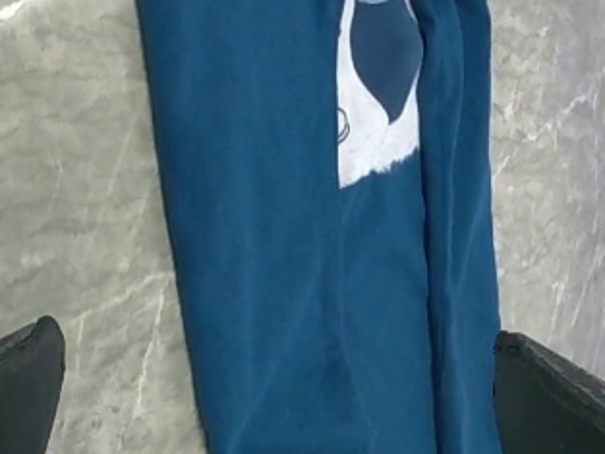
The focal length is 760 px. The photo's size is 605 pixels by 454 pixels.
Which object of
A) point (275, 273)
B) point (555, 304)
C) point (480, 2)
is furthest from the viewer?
point (555, 304)

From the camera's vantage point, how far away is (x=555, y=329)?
588mm

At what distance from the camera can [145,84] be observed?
0.26 meters

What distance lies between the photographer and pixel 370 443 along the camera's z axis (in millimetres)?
376

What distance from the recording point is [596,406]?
0.10m

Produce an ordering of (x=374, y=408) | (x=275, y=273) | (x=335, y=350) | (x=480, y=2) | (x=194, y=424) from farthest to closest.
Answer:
1. (x=480, y=2)
2. (x=374, y=408)
3. (x=335, y=350)
4. (x=275, y=273)
5. (x=194, y=424)

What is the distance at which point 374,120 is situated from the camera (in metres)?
0.36

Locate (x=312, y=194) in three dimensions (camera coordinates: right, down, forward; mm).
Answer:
(4, -14, 322)

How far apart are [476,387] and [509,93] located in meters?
0.19

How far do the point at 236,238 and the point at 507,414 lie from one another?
0.552 ft

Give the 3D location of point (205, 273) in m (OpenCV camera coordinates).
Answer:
(-0.036, 0.017, 0.280)

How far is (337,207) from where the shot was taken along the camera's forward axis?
13.33 inches

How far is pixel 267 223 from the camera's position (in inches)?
11.90

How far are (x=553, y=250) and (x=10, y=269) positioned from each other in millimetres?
444

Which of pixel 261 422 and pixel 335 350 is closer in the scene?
pixel 261 422

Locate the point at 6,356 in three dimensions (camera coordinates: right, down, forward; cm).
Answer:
(-4.8, 2.1, 12.2)

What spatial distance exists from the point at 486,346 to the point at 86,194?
305 millimetres

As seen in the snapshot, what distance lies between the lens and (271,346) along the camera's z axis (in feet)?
1.01

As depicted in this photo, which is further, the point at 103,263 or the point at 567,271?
the point at 567,271

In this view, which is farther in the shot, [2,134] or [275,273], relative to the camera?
[275,273]

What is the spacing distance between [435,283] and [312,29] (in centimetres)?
17.0

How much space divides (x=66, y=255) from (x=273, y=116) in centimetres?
10.3

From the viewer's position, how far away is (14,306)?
226mm
